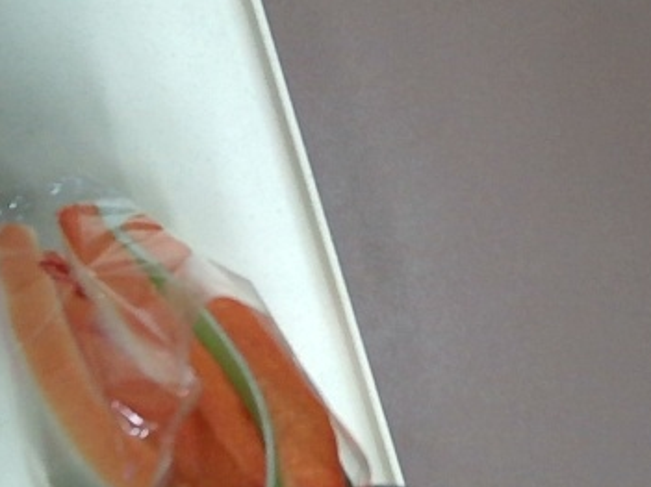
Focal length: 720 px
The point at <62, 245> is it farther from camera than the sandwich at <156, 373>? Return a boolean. true
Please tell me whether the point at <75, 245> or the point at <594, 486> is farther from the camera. The point at <594, 486> is the farther one.
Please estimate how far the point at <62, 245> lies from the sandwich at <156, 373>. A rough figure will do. Looks like 6 cm.
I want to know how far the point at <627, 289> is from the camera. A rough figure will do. Depth: 30 cm.
